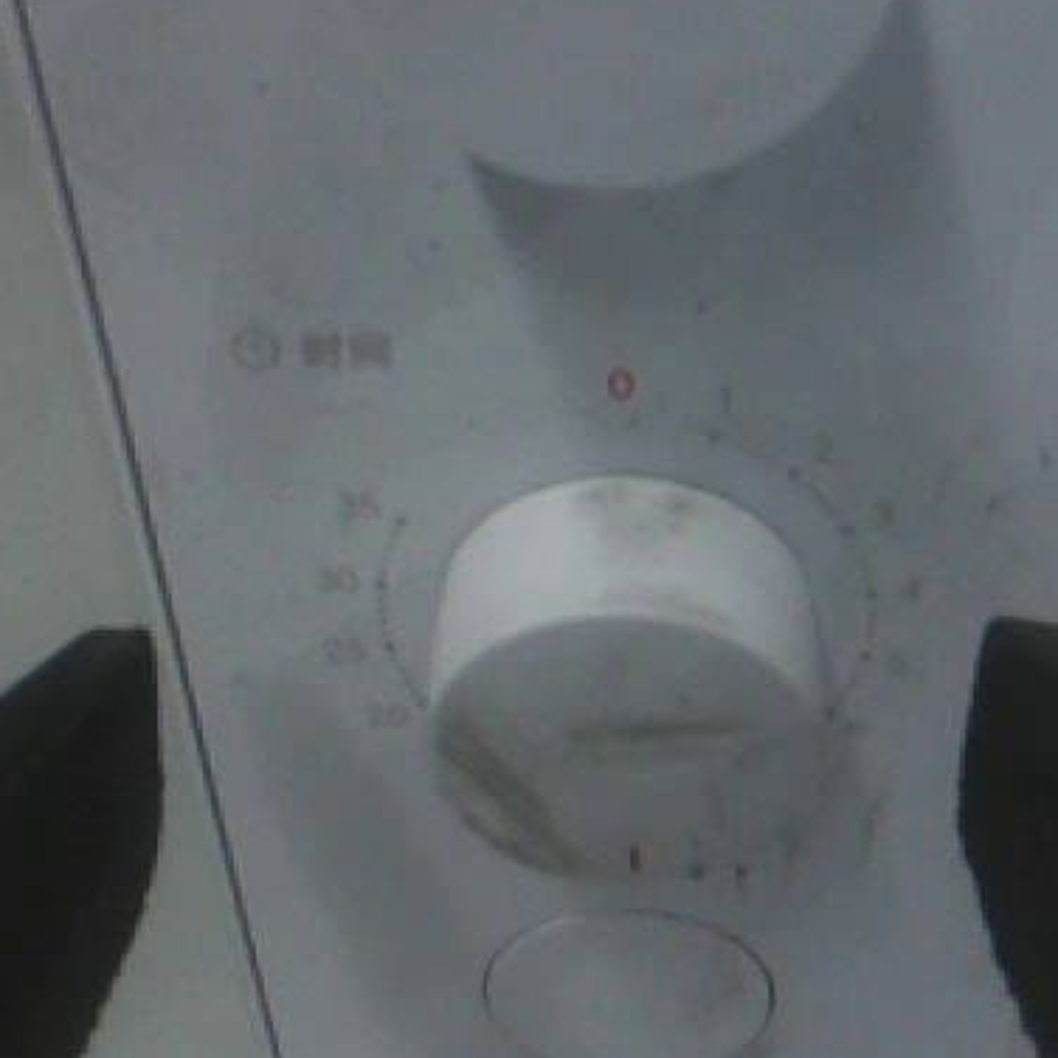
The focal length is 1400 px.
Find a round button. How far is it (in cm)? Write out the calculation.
Location: (648, 997)
Edges: (485, 997), (772, 997)
Span in pixels = 772 - 485 = 287 px
Actual span ~ 3.5 cm
Depth = focal length * actual span / span in pixels = 1400 * 3.5 / 287 = 17.1 cm
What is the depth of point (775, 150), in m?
0.110
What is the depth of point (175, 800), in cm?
15.8
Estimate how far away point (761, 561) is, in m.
0.126
